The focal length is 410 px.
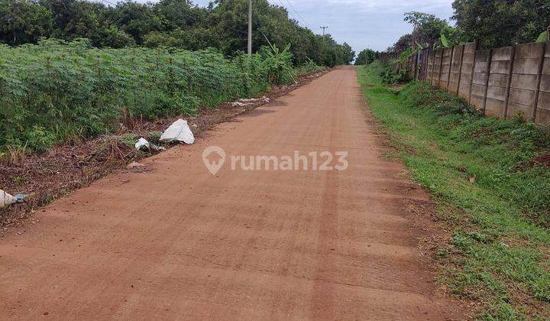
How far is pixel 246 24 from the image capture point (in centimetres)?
3091

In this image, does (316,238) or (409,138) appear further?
(409,138)

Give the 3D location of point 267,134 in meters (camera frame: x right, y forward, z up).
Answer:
(-0.18, 10.09, 0.64)

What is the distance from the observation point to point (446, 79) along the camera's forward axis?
16125 mm

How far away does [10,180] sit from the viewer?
237 inches

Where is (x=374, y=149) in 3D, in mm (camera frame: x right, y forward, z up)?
(2118, 8797, 235)

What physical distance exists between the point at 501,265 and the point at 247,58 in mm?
17141

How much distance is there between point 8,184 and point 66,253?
9.10 feet

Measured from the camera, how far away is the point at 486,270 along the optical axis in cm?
367

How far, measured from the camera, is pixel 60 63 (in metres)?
8.25

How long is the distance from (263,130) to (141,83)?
3.52 meters

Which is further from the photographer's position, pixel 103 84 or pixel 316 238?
pixel 103 84

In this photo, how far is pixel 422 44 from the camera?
3008 centimetres

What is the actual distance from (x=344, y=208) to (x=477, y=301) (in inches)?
87.6

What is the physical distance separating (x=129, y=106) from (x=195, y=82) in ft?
12.3

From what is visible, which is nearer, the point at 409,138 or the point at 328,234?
the point at 328,234

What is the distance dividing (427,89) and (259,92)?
7864mm

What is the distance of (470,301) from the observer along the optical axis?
10.6 feet

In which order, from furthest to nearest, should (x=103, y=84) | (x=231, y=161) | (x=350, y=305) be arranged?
1. (x=103, y=84)
2. (x=231, y=161)
3. (x=350, y=305)

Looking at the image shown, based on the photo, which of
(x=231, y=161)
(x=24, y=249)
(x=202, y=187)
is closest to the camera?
(x=24, y=249)

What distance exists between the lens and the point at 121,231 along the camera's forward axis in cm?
440

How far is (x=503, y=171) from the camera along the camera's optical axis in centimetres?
716

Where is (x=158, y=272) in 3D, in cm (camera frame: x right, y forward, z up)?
(-101, 358, -97)
